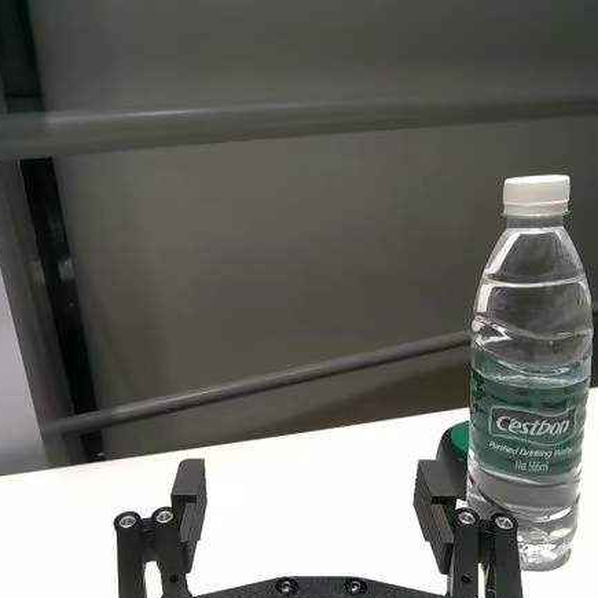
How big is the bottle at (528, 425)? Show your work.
Physical size ≈ 22.5 cm
Edge pixels: (525, 568), (536, 176)
Size in pixels = √((536 - 525)² + (568 - 176)²) = 392 px
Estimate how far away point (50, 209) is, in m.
0.79
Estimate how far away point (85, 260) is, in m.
0.82
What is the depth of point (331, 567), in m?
0.34
